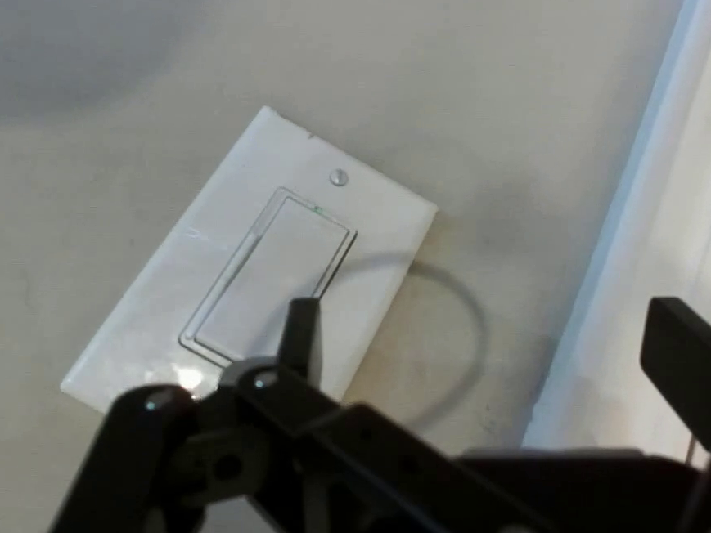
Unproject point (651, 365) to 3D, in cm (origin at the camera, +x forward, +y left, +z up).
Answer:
(15.5, -7.8, -2.6)

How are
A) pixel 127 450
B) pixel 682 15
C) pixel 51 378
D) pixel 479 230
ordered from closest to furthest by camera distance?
pixel 127 450, pixel 51 378, pixel 479 230, pixel 682 15

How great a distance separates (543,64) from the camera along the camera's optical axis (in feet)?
0.921

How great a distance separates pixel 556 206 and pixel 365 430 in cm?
19.2

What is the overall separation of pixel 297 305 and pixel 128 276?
85mm

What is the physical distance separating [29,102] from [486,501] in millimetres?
214

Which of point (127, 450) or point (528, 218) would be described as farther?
point (528, 218)

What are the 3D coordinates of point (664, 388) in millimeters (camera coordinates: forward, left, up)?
(148, -78, -31)

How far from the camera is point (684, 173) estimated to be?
0.268m

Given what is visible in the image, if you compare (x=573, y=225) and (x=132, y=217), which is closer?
(x=132, y=217)

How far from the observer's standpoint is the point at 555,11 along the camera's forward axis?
0.965 ft

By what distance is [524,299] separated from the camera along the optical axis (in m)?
0.239

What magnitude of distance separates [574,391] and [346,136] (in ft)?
0.435

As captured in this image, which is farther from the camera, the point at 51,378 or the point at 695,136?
the point at 695,136

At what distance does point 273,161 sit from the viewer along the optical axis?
0.228 metres

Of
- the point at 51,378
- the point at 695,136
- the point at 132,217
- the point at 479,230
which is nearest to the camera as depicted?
the point at 51,378

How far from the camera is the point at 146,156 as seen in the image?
0.725 ft

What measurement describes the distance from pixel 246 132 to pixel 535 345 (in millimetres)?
139

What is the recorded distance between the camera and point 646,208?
255 millimetres

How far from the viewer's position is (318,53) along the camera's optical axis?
0.251 metres

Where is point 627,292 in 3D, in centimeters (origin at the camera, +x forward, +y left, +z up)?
(24.0, -11.0, -1.0)

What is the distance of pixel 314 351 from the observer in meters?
0.134

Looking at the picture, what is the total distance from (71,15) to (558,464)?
234 millimetres
